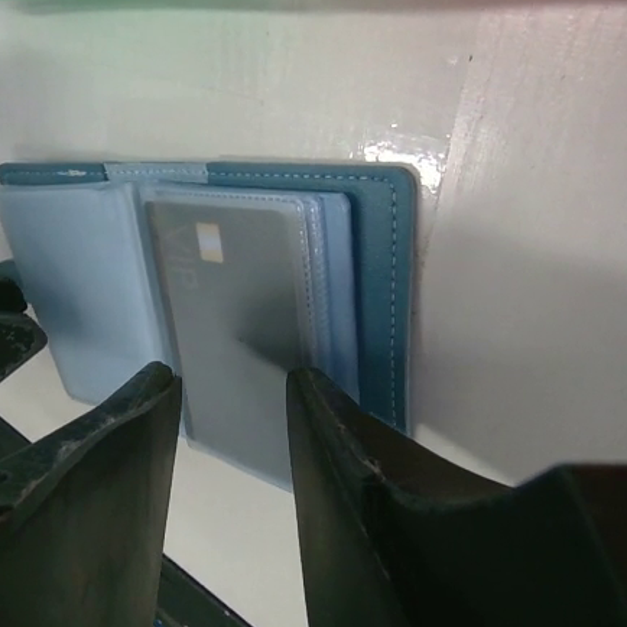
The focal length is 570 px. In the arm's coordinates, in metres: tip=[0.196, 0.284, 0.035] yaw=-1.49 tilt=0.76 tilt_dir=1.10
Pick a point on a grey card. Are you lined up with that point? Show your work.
Grey card: pixel (231, 293)
Where the gripper would land if it went straight down: (261, 354)
Gap right in the picture ≈ -0.010 m
Gap up in the picture ≈ 0.016 m
Picture right, in the arm's axes = (cos(yaw), sin(yaw)) = (cos(-1.49), sin(-1.49)) = (0.081, -0.997)
Picture up, in the arm's axes = (-sin(yaw), cos(yaw)) = (0.997, 0.081)
Move = gap right × picture right + gap up × picture up = -0.010 × (0.081, -0.997) + 0.016 × (0.997, 0.081) = (0.015, 0.011) m
New position = tip + move = (0.196, 0.284) + (0.015, 0.011) = (0.211, 0.295) m
Length of the move = √(0.015² + 0.011²) = 0.019 m
Lined up (within 0.02 m)? 0.019 < 0.02, so yes
